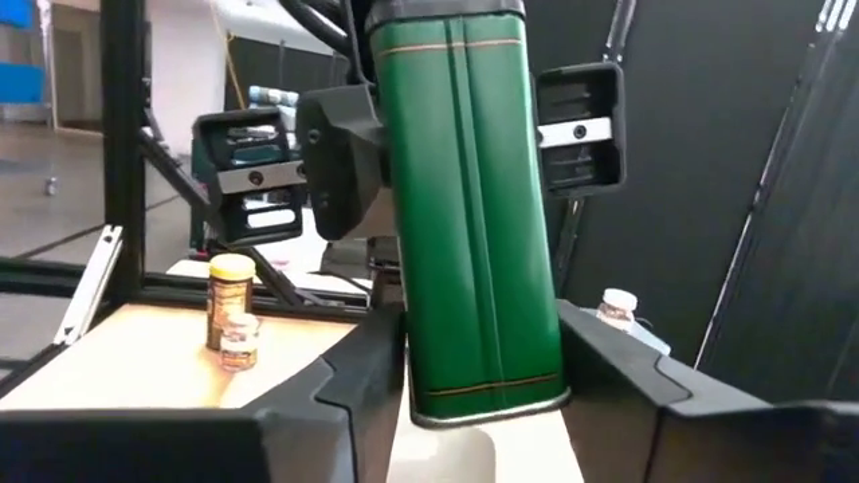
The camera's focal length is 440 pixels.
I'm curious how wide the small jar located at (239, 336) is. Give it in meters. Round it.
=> 0.04 m
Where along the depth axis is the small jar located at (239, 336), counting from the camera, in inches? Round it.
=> 19 in
